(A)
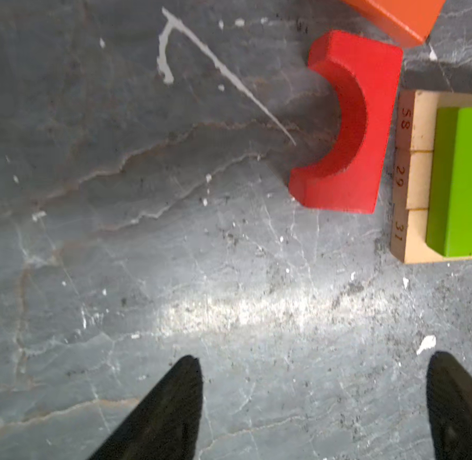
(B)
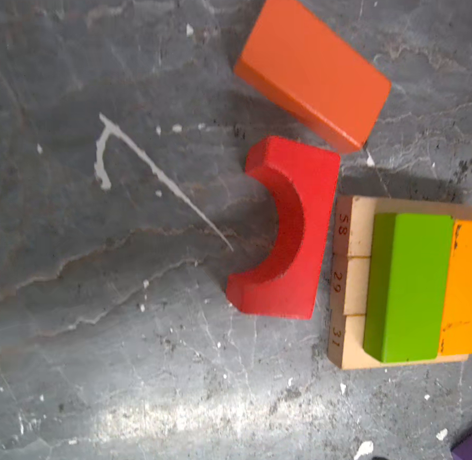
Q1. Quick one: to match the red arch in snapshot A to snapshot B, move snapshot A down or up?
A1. down

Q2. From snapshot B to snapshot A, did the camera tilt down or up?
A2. down

